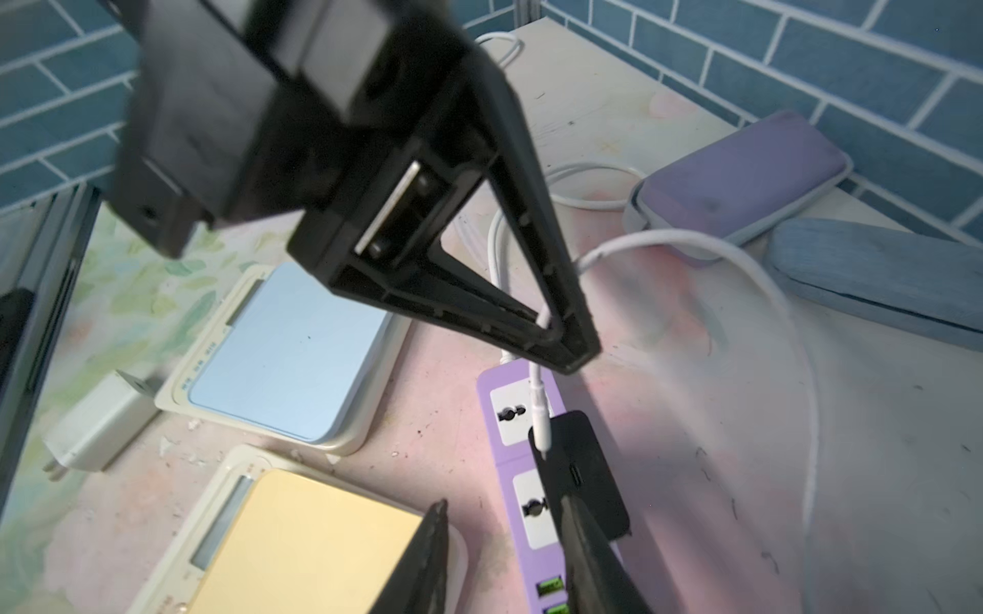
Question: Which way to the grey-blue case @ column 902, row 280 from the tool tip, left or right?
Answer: right

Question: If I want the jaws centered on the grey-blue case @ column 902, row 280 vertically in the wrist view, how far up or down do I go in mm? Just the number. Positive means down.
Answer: -11

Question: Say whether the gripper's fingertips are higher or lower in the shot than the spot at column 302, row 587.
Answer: higher

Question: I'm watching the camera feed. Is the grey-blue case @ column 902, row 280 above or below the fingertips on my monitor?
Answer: above

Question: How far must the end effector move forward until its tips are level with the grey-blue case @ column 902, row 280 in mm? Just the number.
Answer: 145

